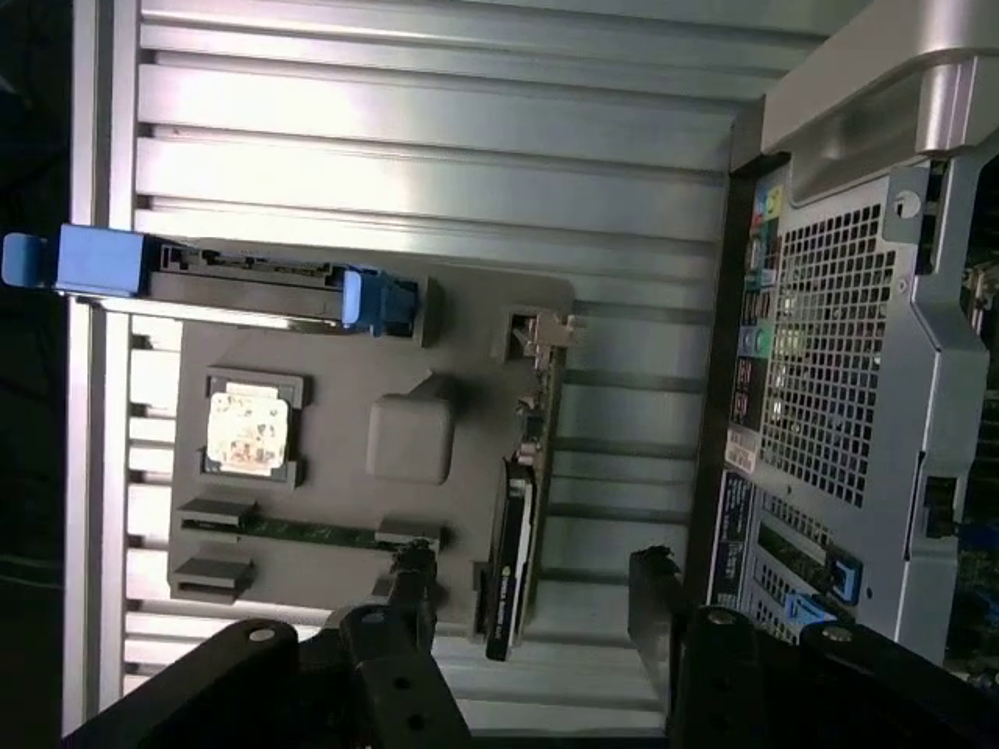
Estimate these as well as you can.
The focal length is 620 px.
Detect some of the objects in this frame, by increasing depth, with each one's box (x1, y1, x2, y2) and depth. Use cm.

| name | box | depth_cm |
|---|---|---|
| silver computer case | [698, 0, 999, 662] | 22.1 |
| computer CPU processor | [201, 368, 304, 485] | 33.5 |
| green RAM stick | [183, 515, 401, 552] | 34.1 |

